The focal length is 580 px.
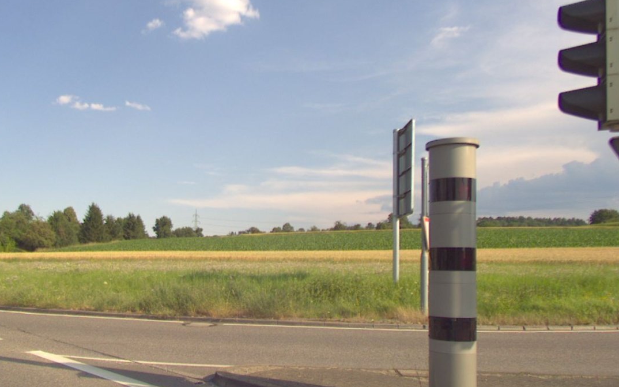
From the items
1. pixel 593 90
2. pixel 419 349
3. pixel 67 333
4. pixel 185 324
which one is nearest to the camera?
pixel 593 90

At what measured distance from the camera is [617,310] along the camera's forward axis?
45.0ft

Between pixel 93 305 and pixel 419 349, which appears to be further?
pixel 93 305

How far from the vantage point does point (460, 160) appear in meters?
5.37

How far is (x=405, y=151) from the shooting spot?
57.0ft

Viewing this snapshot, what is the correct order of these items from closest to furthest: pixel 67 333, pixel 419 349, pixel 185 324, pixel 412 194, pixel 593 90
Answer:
pixel 593 90
pixel 419 349
pixel 67 333
pixel 185 324
pixel 412 194

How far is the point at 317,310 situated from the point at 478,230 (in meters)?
9.08

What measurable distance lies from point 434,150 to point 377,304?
30.3ft

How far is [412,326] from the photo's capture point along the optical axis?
40.4 ft

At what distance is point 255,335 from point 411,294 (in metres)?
6.38

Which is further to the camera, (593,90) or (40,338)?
(40,338)

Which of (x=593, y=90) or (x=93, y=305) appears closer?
(x=593, y=90)

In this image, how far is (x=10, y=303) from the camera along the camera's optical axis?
14.3m

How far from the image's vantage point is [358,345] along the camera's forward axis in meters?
9.73

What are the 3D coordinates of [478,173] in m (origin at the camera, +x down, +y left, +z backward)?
(-0.15, -1.45, -5.45)

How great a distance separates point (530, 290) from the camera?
15.1 metres

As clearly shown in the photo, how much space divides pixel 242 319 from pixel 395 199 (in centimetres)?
686

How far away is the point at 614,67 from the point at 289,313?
907cm

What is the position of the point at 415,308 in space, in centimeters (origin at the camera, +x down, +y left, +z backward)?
(259, -240, -1379)

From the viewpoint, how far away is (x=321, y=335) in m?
10.8

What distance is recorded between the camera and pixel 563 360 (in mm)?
8687

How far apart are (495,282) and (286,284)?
5.92 m

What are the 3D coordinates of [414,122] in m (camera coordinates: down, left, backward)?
(-1.81, -2.72, -16.42)
